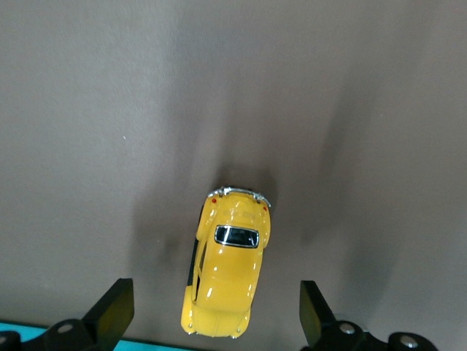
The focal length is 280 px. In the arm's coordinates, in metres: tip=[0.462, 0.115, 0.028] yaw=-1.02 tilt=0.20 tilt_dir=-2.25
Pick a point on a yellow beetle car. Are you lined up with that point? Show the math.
Yellow beetle car: at (228, 267)
Where the gripper would land: (217, 281)
Gap right in the picture: about 0.007 m
Gap up in the picture: about 0.009 m
Picture right, in the arm's axes = (cos(yaw), sin(yaw)) = (cos(-1.02), sin(-1.02)) = (0.523, -0.852)
Picture up, in the arm's axes = (-sin(yaw), cos(yaw)) = (0.852, 0.523)
Move = gap right * picture right + gap up * picture up = 0.007 * (0.523, -0.852) + 0.009 * (0.852, 0.523) = (0.011, -0.001) m
Target = tip + move = (0.462, 0.115) + (0.011, -0.001) = (0.473, 0.114) m
Length of the move = sqrt(0.011^2 + (-0.001)^2) = 0.011 m
Lined up (within 0.02 m)? 0.011 < 0.02, so yes
